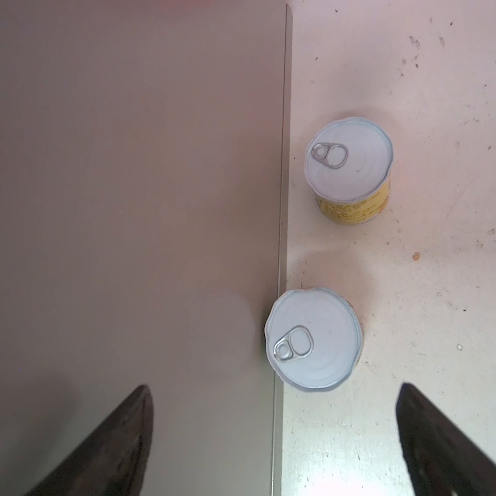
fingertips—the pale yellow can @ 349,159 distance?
8.0 in
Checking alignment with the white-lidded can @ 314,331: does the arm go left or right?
Right
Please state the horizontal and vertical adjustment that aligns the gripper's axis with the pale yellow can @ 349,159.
Right: 2.8 in, up: 1.1 in
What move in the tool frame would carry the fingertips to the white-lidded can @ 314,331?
Right: 1.4 in, down: 3.0 in, forward: 4.2 in
